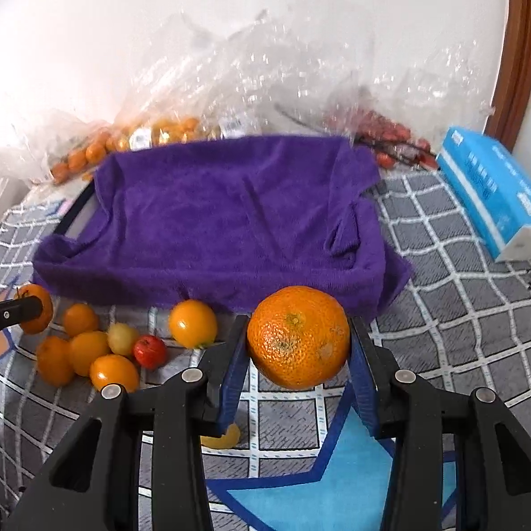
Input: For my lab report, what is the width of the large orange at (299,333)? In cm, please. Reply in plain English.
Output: Around 3.9 cm across.
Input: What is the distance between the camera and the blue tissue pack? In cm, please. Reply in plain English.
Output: Roughly 18.3 cm from the viewpoint.
